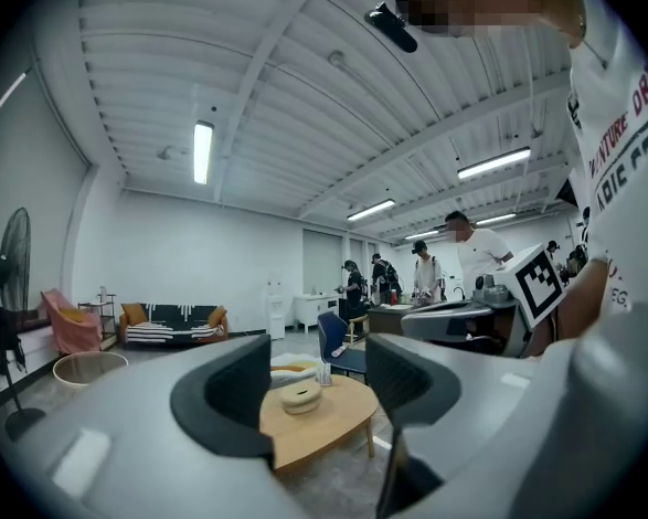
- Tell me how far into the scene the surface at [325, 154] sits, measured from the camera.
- About 2199 mm.
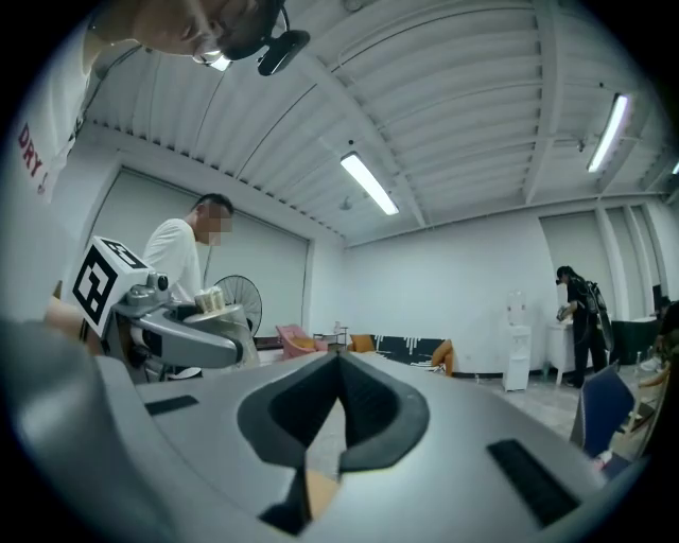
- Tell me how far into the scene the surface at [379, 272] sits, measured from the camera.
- About 3422 mm.
